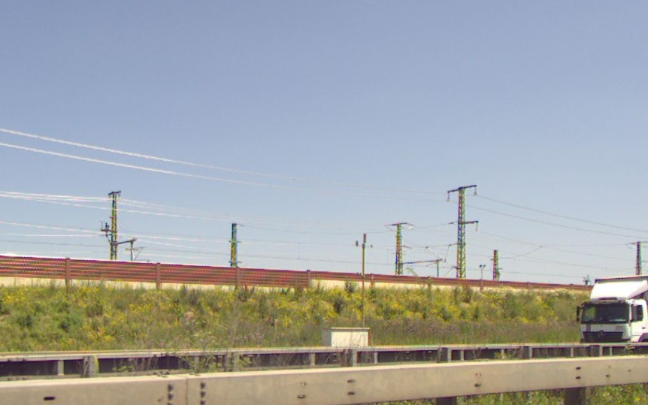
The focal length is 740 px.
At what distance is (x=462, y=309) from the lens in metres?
45.6

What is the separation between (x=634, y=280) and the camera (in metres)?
36.0

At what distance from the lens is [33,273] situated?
3413 cm

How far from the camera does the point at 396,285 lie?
46423mm

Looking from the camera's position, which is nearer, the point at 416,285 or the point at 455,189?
the point at 416,285

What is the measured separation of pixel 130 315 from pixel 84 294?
256cm

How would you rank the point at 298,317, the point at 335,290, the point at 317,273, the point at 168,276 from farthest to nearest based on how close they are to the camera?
1. the point at 317,273
2. the point at 335,290
3. the point at 168,276
4. the point at 298,317

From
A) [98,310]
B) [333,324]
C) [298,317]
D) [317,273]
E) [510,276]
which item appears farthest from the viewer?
[510,276]

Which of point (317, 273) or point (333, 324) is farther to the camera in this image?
point (317, 273)

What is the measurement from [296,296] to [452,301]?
1168 centimetres

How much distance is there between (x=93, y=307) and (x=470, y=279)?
29.3m

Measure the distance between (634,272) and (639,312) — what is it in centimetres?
225

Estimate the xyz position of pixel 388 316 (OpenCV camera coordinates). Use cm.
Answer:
(323, 571, 3912)

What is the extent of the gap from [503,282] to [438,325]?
526 inches

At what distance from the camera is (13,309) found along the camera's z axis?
98.4ft

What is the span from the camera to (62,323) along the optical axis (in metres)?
30.3

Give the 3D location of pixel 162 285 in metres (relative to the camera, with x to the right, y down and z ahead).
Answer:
(-8.10, 3.98, 36.22)

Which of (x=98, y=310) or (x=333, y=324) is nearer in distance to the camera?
(x=333, y=324)

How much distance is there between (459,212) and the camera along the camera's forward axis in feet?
234

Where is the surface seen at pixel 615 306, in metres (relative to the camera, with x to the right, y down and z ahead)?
(13.30, 4.78, 36.95)

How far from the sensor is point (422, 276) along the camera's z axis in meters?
46.8

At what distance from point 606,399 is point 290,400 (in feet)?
14.0

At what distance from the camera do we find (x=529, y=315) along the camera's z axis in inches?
1933
